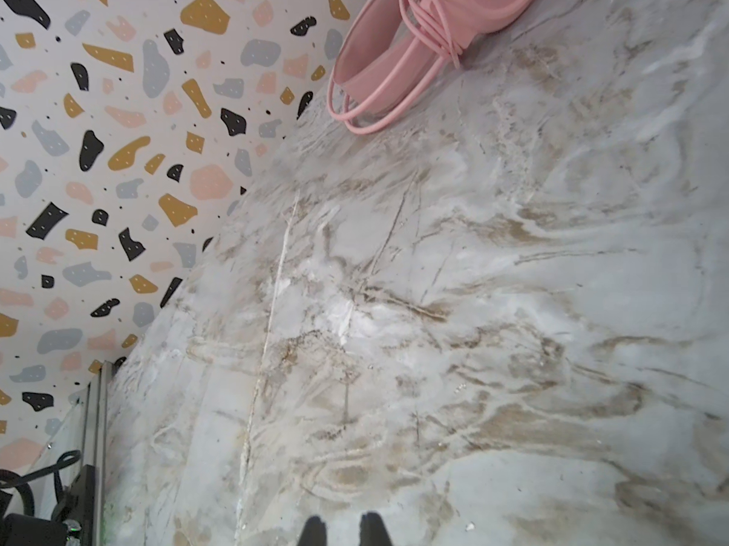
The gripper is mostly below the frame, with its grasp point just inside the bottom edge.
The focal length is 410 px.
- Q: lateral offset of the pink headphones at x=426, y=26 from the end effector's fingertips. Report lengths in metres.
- Right: 0.068 m.
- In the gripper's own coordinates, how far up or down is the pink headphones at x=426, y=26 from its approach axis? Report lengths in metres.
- Up: 0.124 m.
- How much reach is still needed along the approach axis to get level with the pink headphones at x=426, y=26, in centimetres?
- About 30.6 cm.
